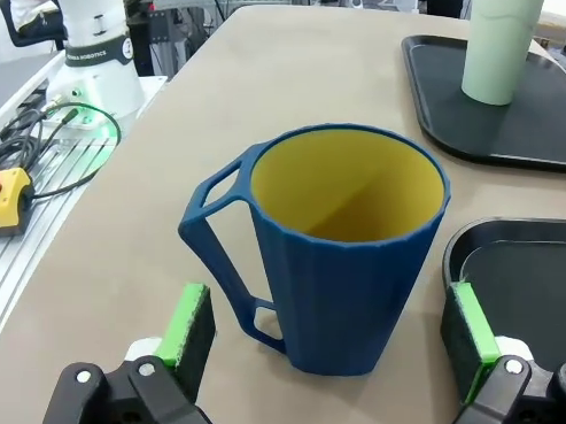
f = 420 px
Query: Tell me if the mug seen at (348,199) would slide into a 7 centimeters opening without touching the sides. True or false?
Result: False.
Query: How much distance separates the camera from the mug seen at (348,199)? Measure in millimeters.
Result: Roughly 203 millimeters.
